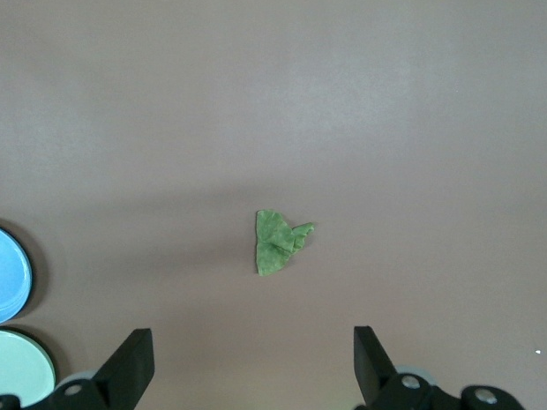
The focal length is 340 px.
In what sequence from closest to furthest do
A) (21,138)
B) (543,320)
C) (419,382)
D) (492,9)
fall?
(419,382), (492,9), (21,138), (543,320)

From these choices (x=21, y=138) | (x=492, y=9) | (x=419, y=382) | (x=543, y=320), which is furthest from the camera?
(x=543, y=320)

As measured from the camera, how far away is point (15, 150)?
0.58 m

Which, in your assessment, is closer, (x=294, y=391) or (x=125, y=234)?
(x=125, y=234)

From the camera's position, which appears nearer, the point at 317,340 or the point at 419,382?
the point at 419,382

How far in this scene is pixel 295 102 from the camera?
1.856ft

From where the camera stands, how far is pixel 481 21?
53.9cm

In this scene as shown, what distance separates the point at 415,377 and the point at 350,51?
0.54 metres

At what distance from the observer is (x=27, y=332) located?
64.5 centimetres

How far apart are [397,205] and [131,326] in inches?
21.18

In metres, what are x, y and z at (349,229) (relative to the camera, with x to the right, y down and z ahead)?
(0.135, 0.044, 0.605)

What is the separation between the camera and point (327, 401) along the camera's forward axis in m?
0.67

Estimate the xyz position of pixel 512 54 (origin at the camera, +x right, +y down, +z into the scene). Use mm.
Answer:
(388, -245, 547)

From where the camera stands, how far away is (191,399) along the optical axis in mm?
670

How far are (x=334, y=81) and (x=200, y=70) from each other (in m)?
0.22

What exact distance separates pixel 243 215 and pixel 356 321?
29.1cm

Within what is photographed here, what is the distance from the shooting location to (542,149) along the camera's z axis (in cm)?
57.5

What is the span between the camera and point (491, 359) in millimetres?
649

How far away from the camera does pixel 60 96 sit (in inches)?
22.34

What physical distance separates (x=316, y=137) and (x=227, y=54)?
0.647 ft

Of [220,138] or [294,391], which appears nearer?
[220,138]

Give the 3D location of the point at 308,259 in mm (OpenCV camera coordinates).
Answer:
(63, 99, 615)

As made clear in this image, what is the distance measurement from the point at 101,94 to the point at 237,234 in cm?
32.6
